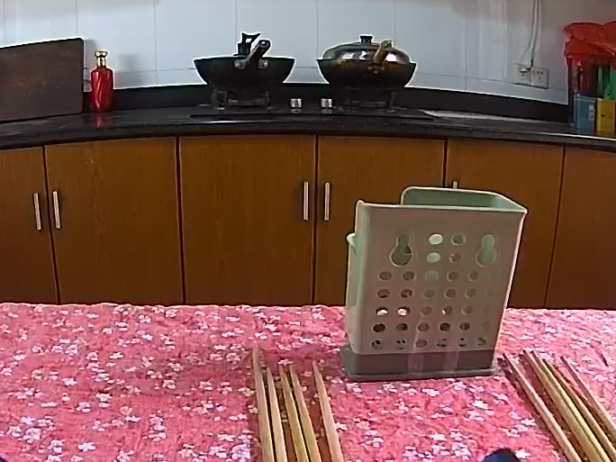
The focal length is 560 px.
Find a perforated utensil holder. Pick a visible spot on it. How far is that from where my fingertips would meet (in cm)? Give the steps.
Where the fingertips would meet: at (248, 450), depth ≈ 13.1 cm
Perforated utensil holder: at (433, 259), depth ≈ 40.8 cm
Forward = object depth - fingertip depth = 40.8 - 13.1 = 27.7 cm
Right of the fingertips ≈ 14.1 cm
Down from the fingertips ≈ -7.0 cm
Straight-line distance = sqrt(forward^2 + right^2 + down^2) = sqrt(27.7^2 + 14.1^2 + (-7.0)^2) = 31.9 cm
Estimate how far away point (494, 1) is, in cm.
186.4
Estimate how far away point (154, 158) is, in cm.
150.9
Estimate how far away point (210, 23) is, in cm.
189.5
